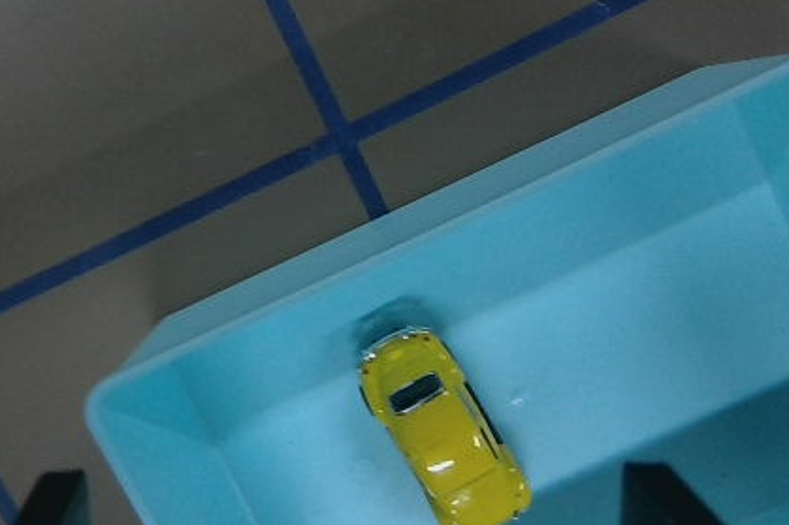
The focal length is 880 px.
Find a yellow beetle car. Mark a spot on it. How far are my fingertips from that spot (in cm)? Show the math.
Where the fingertips would meet: at (348, 488), depth ≈ 16.0 cm
Yellow beetle car: at (417, 390), depth ≈ 40.5 cm
Forward = object depth - fingertip depth = 40.5 - 16.0 = 24.5 cm
Right of the fingertips ≈ 5.0 cm
Down from the fingertips ≈ 4.3 cm
Total distance = √(forward² + right² + down²) = √(24.5² + 5.0² + 4.3²) = 25.4 cm
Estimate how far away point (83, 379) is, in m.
0.443
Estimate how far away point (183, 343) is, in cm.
33.6
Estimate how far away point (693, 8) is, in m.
0.413
